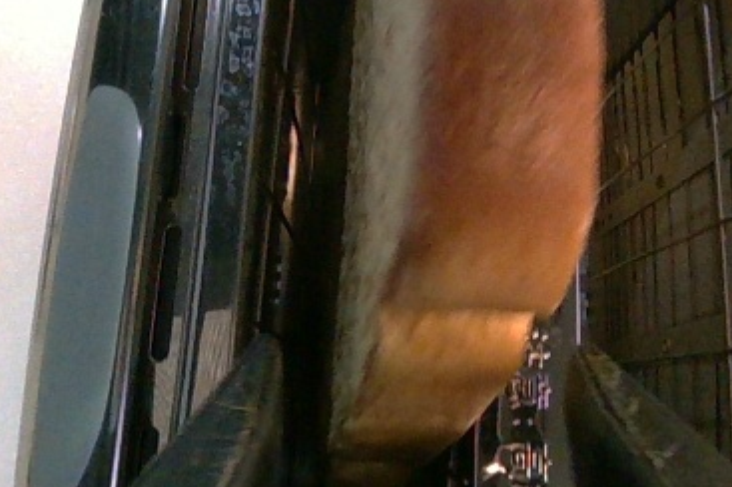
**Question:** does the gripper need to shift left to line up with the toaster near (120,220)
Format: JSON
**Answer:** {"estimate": true}

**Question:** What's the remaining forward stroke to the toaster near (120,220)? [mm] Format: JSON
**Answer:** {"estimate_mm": 29}

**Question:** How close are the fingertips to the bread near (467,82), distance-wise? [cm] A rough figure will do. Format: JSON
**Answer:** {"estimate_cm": 5}

